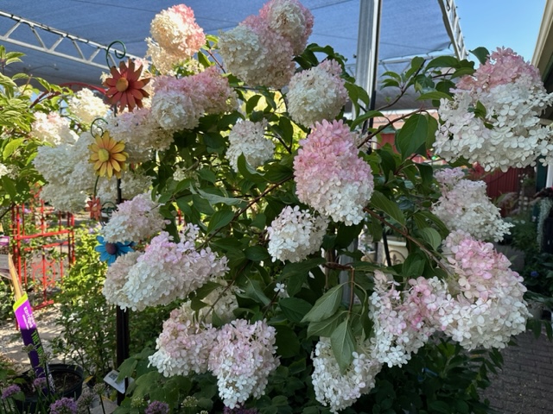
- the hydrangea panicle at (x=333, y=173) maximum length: 176 mm.
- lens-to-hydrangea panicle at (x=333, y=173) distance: 986 mm.
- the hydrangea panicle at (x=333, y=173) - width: 120 mm.
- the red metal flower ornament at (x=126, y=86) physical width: 98 mm.
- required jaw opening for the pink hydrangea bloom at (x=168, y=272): 118 mm.
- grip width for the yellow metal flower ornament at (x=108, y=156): 76 mm.
